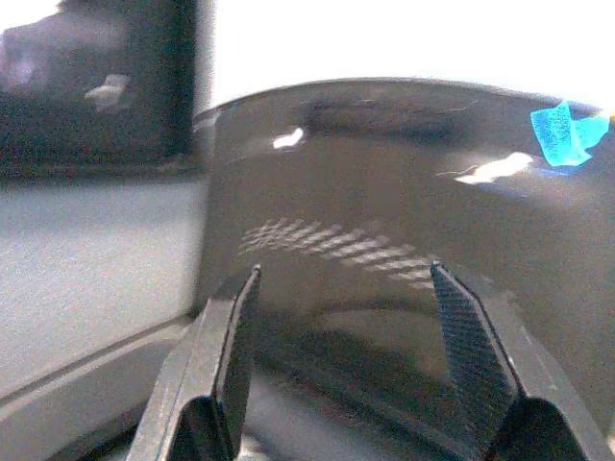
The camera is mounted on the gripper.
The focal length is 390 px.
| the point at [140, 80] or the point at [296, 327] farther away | the point at [140, 80] |
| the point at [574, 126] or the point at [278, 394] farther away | the point at [278, 394] |
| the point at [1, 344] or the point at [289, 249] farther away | the point at [1, 344] |
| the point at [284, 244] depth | 38.4 cm |
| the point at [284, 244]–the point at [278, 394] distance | 14.8 cm |
